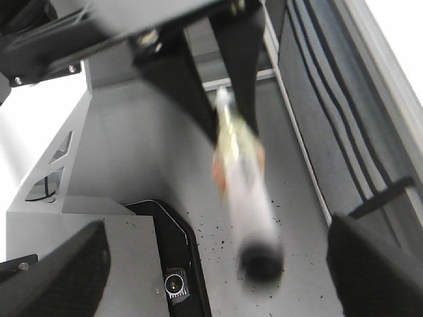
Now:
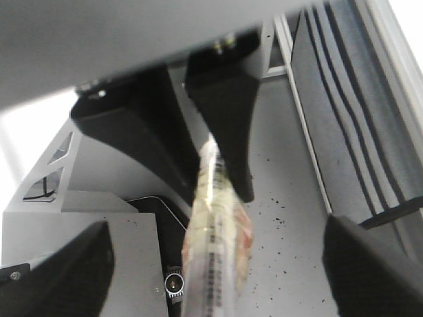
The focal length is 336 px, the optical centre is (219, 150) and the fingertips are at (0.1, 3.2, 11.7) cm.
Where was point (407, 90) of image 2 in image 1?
[384, 75]
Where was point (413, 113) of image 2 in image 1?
[392, 97]
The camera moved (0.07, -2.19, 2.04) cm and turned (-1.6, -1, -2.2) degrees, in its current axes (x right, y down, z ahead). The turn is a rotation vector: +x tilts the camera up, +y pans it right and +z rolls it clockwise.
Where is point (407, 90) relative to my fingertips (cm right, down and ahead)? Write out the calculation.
Match in image 1: (384, 75)
Lens distortion: small
With the camera's turn undone = (384, 75) rotated by (1.6, 1, 2.2) degrees = (395, 71)
Disparity in y = 71 − 90 = -19 px
Pixels from centre = 71 − 150 = -79 px
Depth = (focal length × move down − pixels from centre × move ahead) ÷ disparity = (336 × (-2.19) − (-79) × 2.04) ÷ (-19) = (-735.84 − (-161.16)) ÷ (-19) = -574.68 ÷ (-19) = 30.2 cm
Right of the camera ≈ 16.7 cm
Down from the camera ≈ -5.3 cm
From the fingertips = (right, down, depth) − fingertips = (16.7, -5.3, 30.2) − (0.1, 3.2, 11.7) = (16.6, -8.5, 18.5) cm
Between the fingers? no
